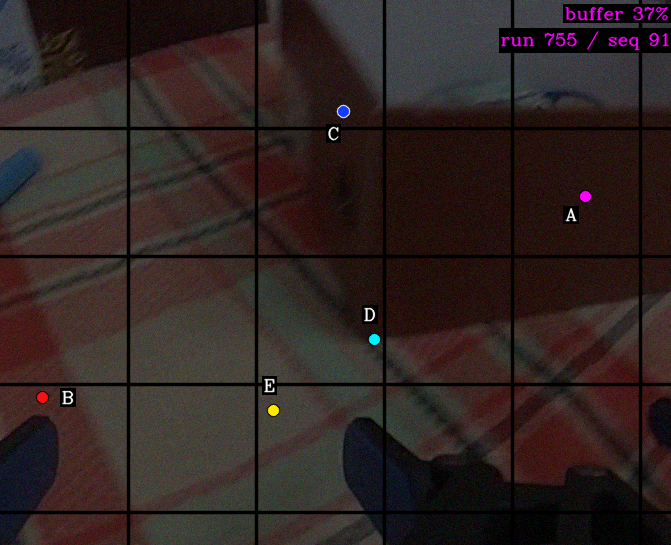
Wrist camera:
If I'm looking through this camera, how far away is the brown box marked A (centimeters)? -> 20.6
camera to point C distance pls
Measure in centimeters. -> 20.7
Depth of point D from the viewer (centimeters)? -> 23.8
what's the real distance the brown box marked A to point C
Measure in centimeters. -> 9.0
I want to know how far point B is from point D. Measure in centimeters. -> 12.6
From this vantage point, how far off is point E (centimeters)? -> 21.0
